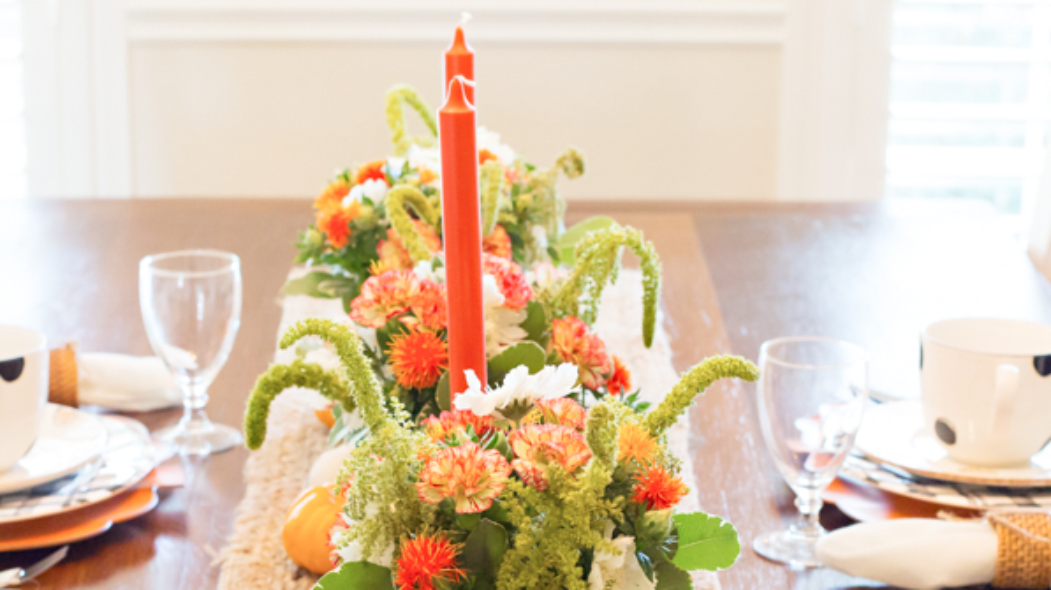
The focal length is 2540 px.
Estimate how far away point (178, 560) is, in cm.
176.1
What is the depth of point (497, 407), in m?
1.31
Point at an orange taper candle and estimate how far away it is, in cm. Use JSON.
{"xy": [462, 233], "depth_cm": 130.4}
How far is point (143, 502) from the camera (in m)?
1.84
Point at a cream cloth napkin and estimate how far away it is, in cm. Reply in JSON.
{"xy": [976, 552], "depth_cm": 167.4}
